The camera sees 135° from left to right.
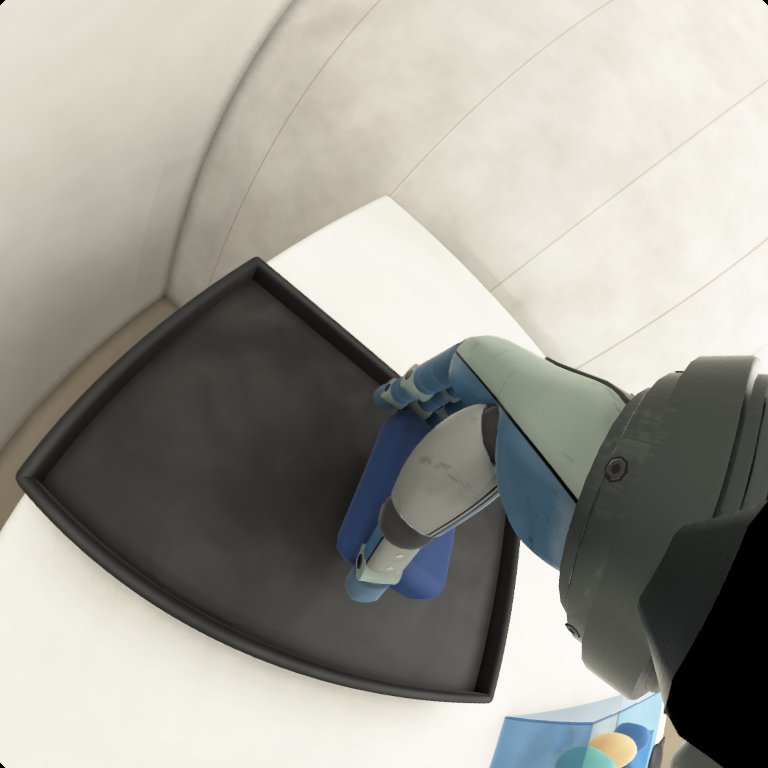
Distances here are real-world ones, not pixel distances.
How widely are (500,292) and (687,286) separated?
1.518ft

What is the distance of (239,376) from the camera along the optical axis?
0.563 feet

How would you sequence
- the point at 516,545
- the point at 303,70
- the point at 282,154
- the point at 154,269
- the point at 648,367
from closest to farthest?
the point at 516,545, the point at 303,70, the point at 282,154, the point at 648,367, the point at 154,269

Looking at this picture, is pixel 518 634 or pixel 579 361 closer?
pixel 518 634

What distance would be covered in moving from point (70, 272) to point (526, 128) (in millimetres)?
987

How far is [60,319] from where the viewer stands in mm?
504

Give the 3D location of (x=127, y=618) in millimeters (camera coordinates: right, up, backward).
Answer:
(-124, -114, -92)

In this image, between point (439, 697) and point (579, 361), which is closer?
point (439, 697)

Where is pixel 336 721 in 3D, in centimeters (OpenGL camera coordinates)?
(-2.9, -20.3, -11.8)

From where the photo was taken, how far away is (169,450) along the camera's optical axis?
0.129 m

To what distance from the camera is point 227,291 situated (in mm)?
183

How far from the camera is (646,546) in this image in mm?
26

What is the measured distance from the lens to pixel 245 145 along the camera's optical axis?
0.578 metres

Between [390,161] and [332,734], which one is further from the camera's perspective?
[390,161]

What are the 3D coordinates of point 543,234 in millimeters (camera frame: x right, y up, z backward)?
(320, 300, -552)

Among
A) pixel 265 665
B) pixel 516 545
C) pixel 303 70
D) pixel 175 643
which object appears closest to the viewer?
pixel 175 643

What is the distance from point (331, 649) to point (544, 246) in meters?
0.702

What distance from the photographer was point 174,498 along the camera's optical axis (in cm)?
12.0

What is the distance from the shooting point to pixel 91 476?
0.321ft

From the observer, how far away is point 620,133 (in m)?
0.357

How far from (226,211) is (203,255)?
186mm

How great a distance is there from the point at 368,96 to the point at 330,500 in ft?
2.262

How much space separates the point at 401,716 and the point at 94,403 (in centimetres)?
26.2
